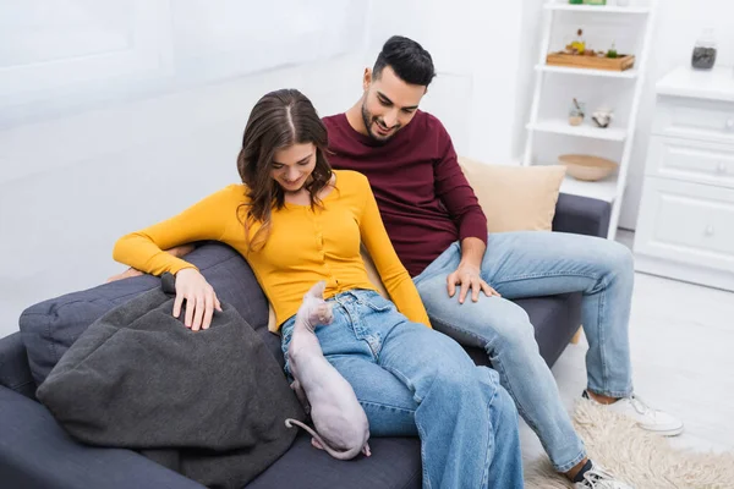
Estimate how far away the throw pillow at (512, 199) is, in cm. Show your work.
Opposite edges: (461, 167), (565, 167)
Physical size ≈ 31.9 cm
Size in the image = 565 − 461 = 104 px
Focal length ≈ 690 px
Depth = focal length × physical size ÷ size in the image = 690 × 31.9 ÷ 104 = 211.6 cm
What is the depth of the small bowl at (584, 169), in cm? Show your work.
Opposite edges: (558, 161), (617, 169)
Physical size ≈ 27.3 cm
Size in the image = √((617 − 558)² + (169 − 161)²) = 60 px
Depth = focal length × physical size ÷ size in the image = 690 × 27.3 ÷ 60 = 313.9 cm
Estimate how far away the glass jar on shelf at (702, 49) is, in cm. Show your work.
Opposite edges: (707, 28), (701, 70)
Physical size ≈ 17.7 cm
Size in the image = √((707 − 701)² + (70 − 28)²) = 42 px
Depth = focal length × physical size ÷ size in the image = 690 × 17.7 ÷ 42 = 290.8 cm
